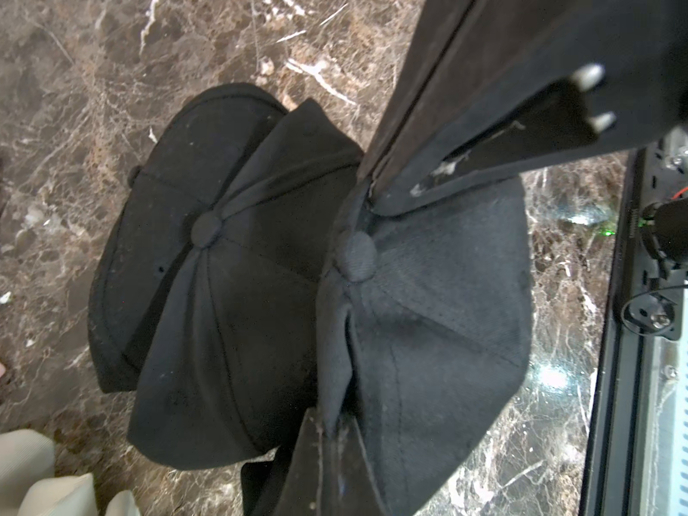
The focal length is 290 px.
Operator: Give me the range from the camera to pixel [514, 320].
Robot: About 0.106 meters.
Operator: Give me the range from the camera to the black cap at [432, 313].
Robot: About 0.101 meters.
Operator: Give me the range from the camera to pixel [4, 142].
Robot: About 0.184 meters.
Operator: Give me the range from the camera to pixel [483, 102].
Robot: About 0.063 meters.
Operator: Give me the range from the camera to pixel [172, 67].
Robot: About 0.224 meters.
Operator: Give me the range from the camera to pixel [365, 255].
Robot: About 0.088 meters.
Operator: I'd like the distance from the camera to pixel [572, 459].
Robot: About 0.270 meters.
